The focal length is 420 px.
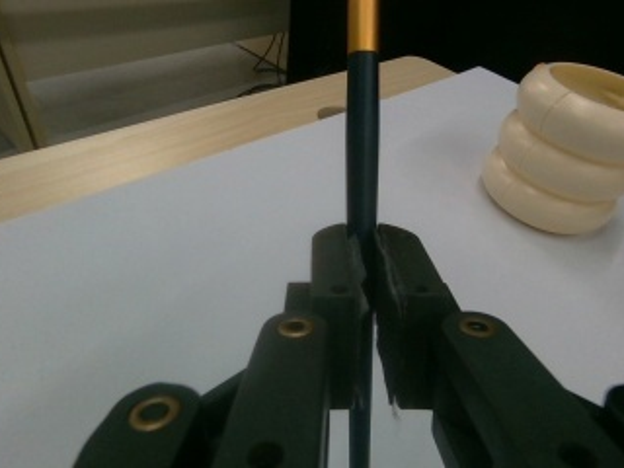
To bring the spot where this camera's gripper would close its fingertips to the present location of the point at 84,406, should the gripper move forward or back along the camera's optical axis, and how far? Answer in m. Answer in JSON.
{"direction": "forward", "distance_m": 0.070}

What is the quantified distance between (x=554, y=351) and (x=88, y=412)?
0.790 ft

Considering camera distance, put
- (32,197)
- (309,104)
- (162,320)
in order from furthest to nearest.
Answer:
1. (309,104)
2. (32,197)
3. (162,320)

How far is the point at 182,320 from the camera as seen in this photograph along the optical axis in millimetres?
220

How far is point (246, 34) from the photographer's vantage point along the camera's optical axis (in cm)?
161.6

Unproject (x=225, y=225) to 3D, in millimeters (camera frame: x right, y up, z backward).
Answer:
(-56, 6, -277)

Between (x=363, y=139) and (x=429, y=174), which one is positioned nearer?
(x=363, y=139)

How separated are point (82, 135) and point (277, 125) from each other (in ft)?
4.246

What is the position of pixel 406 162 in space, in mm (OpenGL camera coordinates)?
(82, 62, -364)

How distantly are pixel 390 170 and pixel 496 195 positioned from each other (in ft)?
0.280

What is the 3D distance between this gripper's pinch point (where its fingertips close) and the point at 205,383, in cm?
12.2

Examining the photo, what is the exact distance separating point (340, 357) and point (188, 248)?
199 mm

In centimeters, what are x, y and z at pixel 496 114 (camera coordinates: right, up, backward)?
(20.5, 13.3, -46.3)

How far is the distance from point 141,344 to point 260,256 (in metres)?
0.084

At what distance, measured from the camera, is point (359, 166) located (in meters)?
0.092

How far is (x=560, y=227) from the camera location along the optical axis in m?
0.305

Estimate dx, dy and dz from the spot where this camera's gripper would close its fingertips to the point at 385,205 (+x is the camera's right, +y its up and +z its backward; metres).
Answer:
(0.043, 0.029, -0.203)

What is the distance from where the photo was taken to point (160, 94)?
171.0 centimetres

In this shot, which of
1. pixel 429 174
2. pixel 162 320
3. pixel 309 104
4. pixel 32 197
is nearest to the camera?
pixel 162 320

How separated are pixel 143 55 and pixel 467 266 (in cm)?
142.7

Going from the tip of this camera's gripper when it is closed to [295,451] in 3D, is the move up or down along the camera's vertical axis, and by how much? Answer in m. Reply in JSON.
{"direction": "down", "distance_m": 0.017}

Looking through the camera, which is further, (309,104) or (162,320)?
(309,104)

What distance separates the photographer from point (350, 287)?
0.076 m

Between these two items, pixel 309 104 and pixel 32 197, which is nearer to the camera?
pixel 32 197

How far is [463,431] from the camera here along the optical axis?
6.9cm

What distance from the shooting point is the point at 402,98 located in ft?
1.503

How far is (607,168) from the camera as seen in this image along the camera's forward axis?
27.2 centimetres
